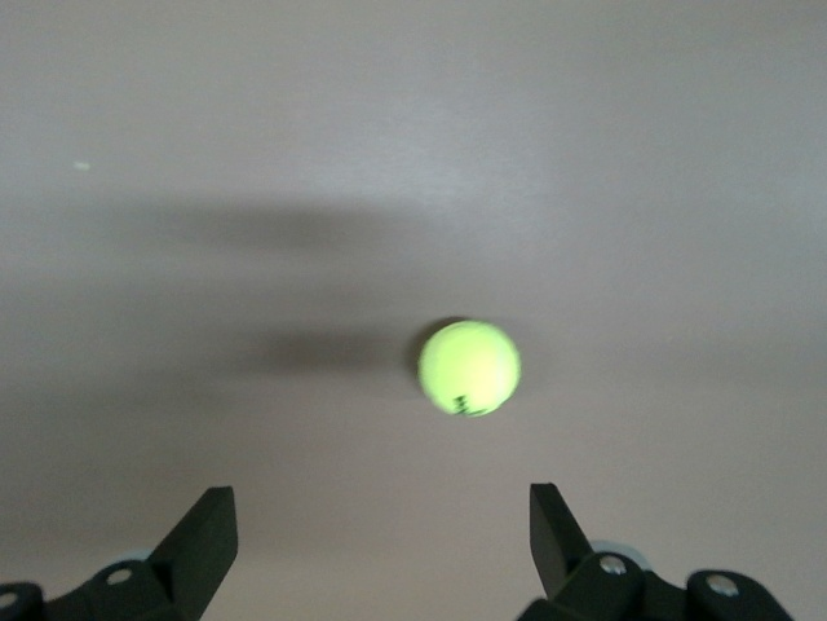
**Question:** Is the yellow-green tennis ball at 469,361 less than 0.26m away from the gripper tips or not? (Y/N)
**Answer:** Y.

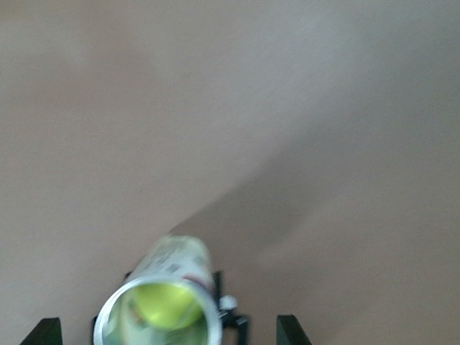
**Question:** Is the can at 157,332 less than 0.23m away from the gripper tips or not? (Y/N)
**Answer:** Y.

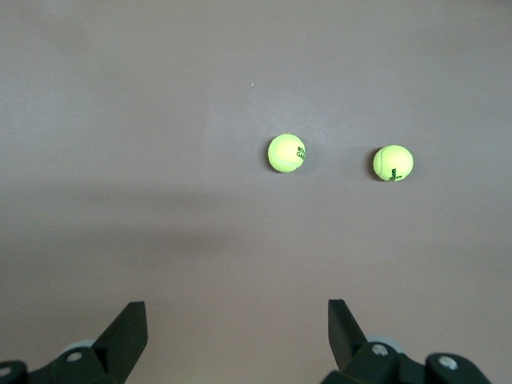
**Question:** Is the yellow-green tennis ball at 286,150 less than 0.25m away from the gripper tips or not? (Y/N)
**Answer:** N.

